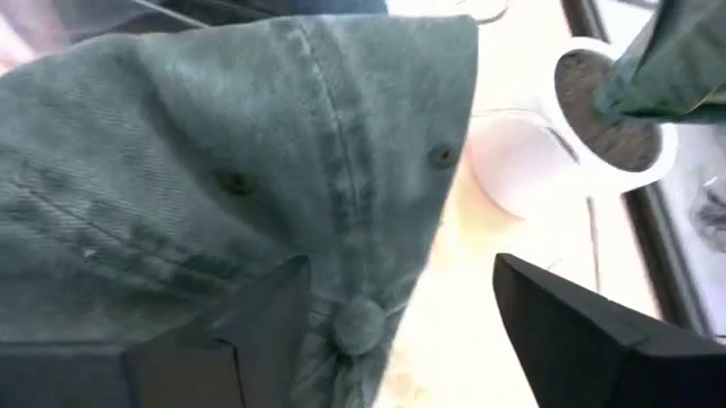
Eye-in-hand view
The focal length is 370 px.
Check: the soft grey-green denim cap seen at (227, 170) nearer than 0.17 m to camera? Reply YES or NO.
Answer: YES
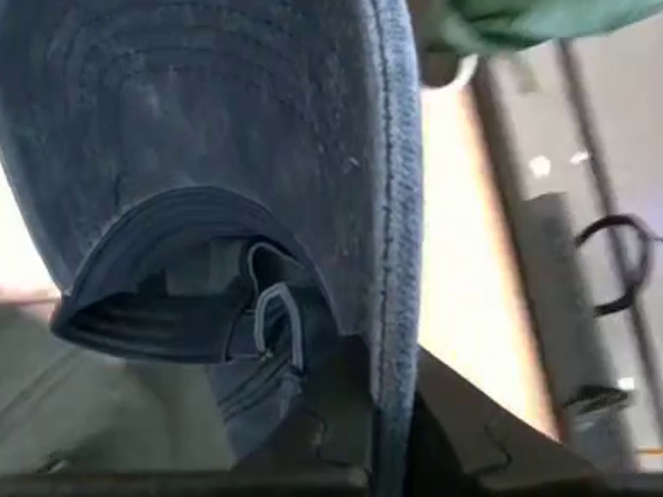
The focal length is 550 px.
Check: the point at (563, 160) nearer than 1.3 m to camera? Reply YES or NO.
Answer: NO
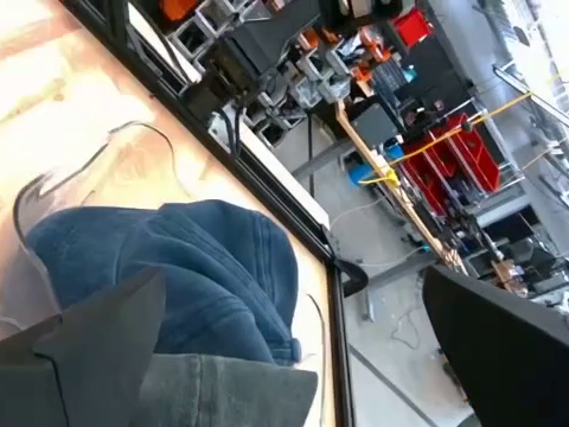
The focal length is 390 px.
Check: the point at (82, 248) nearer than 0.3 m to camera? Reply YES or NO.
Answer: YES
